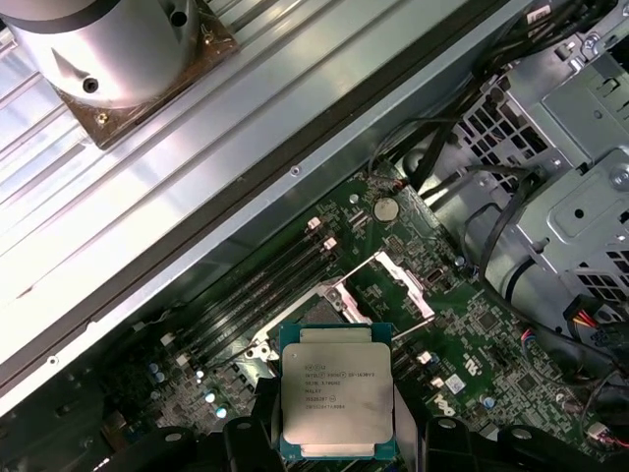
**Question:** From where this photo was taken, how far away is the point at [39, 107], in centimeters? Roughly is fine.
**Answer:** Looks like 34 cm.

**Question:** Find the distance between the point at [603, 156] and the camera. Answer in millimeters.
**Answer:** 244 mm.

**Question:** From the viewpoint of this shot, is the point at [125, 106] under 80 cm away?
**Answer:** yep

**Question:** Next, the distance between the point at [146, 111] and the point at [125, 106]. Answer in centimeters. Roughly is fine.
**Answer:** I get 2 cm.

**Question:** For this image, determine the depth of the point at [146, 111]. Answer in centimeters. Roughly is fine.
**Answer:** It's about 33 cm away.

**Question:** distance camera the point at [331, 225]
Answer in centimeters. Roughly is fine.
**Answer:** The point at [331, 225] sits about 32 cm away.

